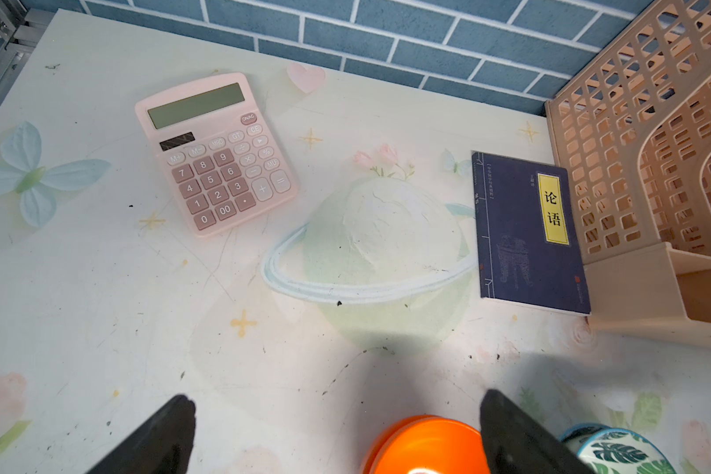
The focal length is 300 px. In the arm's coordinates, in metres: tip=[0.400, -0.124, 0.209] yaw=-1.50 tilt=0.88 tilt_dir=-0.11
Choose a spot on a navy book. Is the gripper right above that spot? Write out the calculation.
Navy book: at (527, 246)
Going straight down, the gripper lands at: (292, 372)
Offset right in the picture: about 0.277 m
Offset up in the picture: about 0.127 m
Picture right, in the arm's axes = (cos(yaw), sin(yaw)) = (cos(-1.50), sin(-1.50)) = (0.071, -0.997)
Picture up, in the arm's axes = (-sin(yaw), cos(yaw)) = (0.997, 0.071)
Move = offset right * picture right + offset up * picture up = 0.277 * (0.071, -0.997) + 0.127 * (0.997, 0.071) = (0.146, -0.267) m
Goal = tip + move = (0.400, -0.124) + (0.146, -0.267) = (0.546, -0.391) m
Length of the move = sqrt(0.146^2 + (-0.267)^2) = 0.304 m
Lined up (within 0.02 m)? 0.304 >= 0.02, so no
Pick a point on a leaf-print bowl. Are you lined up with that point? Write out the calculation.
Leaf-print bowl: at (615, 450)
Going straight down, the gripper lands at: (292, 372)
Offset right in the picture: about 0.274 m
Offset up in the picture: about -0.060 m
Picture right, in the arm's axes = (cos(yaw), sin(yaw)) = (cos(-1.50), sin(-1.50)) = (0.071, -0.997)
Picture up, in the arm's axes = (-sin(yaw), cos(yaw)) = (0.997, 0.071)
Move = offset right * picture right + offset up * picture up = 0.274 * (0.071, -0.997) + (-0.060) * (0.997, 0.071) = (-0.040, -0.277) m
Goal = tip + move = (0.400, -0.124) + (-0.040, -0.277) = (0.360, -0.401) m
Length of the move = sqrt((-0.040)^2 + (-0.277)^2) = 0.280 m
Lined up (within 0.02 m)? 0.280 >= 0.02, so no
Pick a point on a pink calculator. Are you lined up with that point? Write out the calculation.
Pink calculator: at (223, 165)
Going straight down, the gripper lands at: (292, 372)
Offset right in the picture: about -0.082 m
Offset up in the picture: about 0.185 m
Picture right, in the arm's axes = (cos(yaw), sin(yaw)) = (cos(-1.50), sin(-1.50)) = (0.071, -0.997)
Picture up, in the arm's axes = (-sin(yaw), cos(yaw)) = (0.997, 0.071)
Move = offset right * picture right + offset up * picture up = -0.082 * (0.071, -0.997) + 0.185 * (0.997, 0.071) = (0.179, 0.095) m
Goal = tip + move = (0.400, -0.124) + (0.179, 0.095) = (0.579, -0.029) m
Length of the move = sqrt(0.179^2 + 0.095^2) = 0.203 m
Lined up (within 0.02 m)? 0.203 >= 0.02, so no
